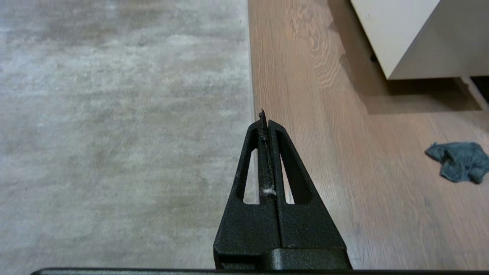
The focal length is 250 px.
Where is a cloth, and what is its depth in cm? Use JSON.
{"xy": [460, 160], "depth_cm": 75.9}
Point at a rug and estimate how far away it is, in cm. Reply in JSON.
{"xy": [115, 133], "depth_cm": 87.8}
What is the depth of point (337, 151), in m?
0.838
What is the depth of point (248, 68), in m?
1.036
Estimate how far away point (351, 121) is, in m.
0.899
